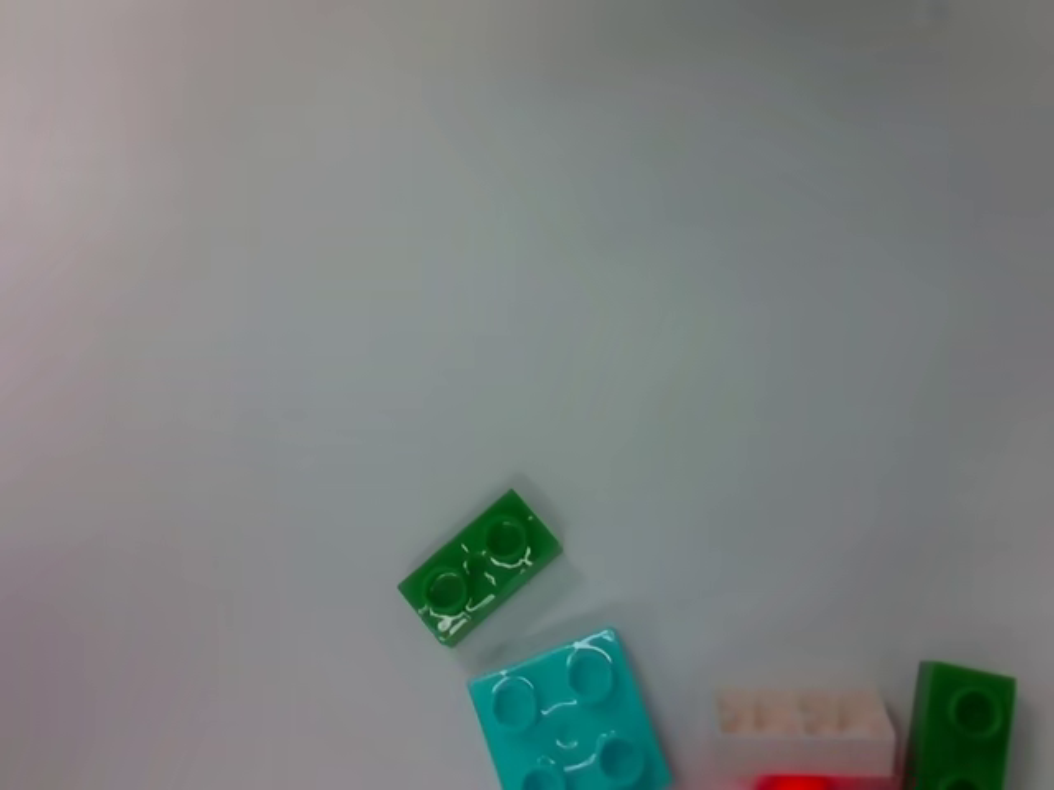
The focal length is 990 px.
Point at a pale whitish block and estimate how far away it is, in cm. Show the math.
Pixel: (807, 734)
Endpoints: (718, 732), (893, 732)
Size in pixels = 893 − 718 = 175 px
Real size ≈ 3.2 cm
Distance = focal length × real size / size in pixels = 990 × 3.2 / 175 = 18.1 cm
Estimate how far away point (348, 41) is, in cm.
24.7
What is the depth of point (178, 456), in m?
0.224
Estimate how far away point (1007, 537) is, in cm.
20.2
